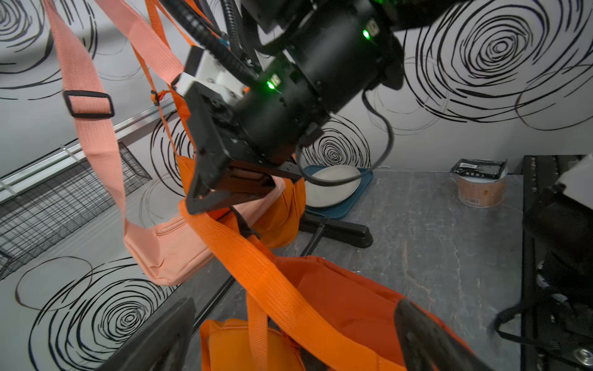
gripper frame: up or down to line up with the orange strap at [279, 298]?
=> down
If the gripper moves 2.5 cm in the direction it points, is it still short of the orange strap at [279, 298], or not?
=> yes
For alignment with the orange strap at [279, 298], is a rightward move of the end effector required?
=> no
